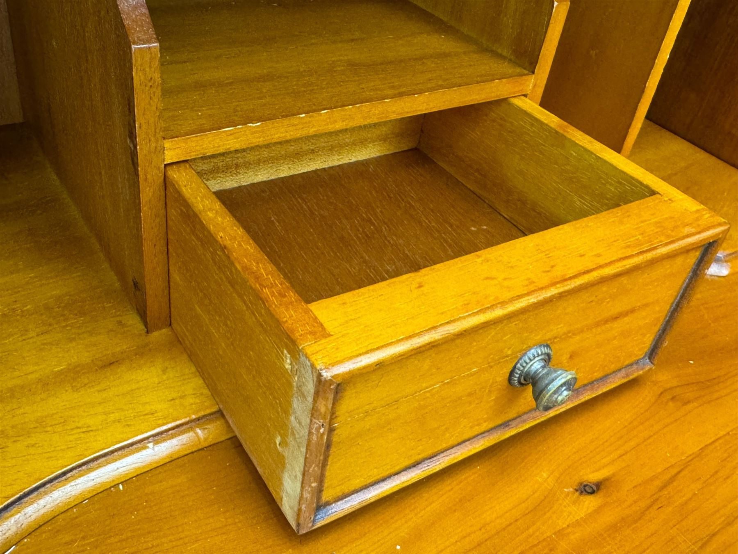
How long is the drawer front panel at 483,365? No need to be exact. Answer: Approx. 6 inches.
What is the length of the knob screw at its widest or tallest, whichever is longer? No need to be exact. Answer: Approx. 1 inch.
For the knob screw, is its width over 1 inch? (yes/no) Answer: No.
